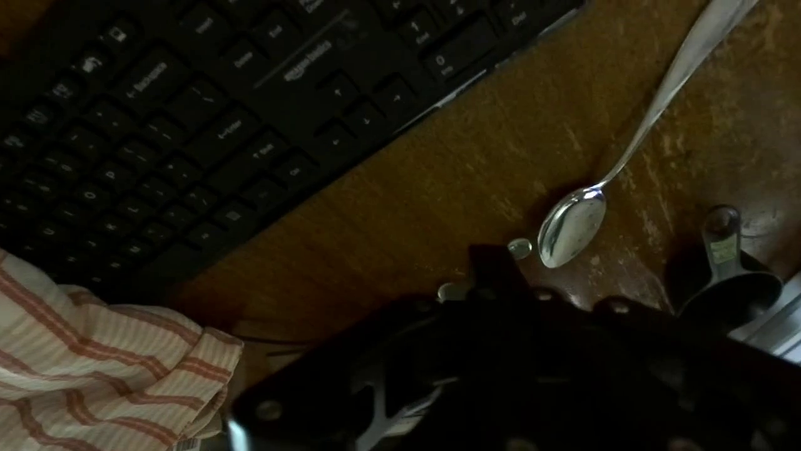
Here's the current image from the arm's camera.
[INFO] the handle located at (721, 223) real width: 2.3cm.
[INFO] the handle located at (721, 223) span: 5.4cm.
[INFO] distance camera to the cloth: 28.7cm.
